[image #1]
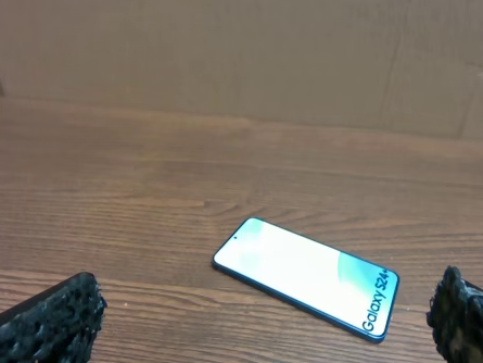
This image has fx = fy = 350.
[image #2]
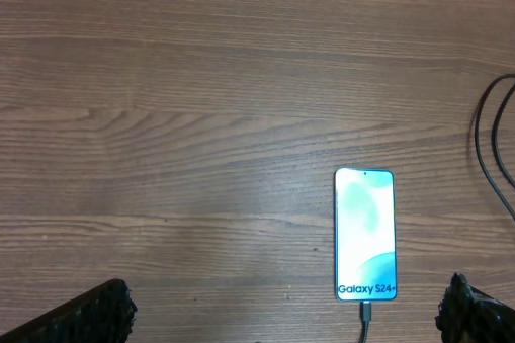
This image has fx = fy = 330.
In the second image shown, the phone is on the right.
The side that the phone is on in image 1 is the right.
